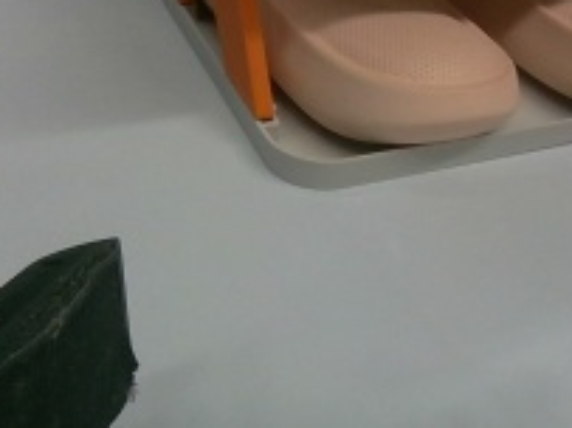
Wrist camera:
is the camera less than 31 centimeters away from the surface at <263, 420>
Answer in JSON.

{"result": true}

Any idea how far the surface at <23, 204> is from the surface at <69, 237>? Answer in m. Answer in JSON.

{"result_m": 0.023}

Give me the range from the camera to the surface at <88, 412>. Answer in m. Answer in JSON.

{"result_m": 0.086}

